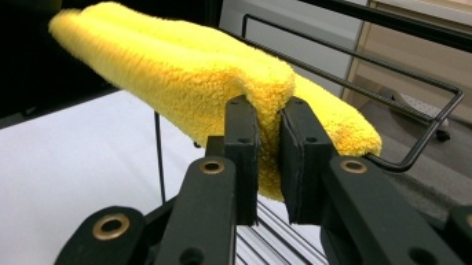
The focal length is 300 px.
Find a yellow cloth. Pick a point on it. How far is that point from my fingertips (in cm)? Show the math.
Where the fingertips would meet: pixel (261, 117), depth ≈ 11.2 cm
Yellow cloth: pixel (222, 85), depth ≈ 11.8 cm
Ahead = object depth − fingertip depth = 11.8 − 11.2 = 0.6 cm
Right of the fingertips ≈ -1.5 cm
Down from the fingertips ≈ -1.2 cm
Straight-line distance = √(ahead² + right² + down²) = √(0.6² + (-1.5)² + (-1.2)²) = 2.0 cm
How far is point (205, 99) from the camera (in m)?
0.121
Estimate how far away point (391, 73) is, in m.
1.337
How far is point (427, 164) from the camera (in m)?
1.411
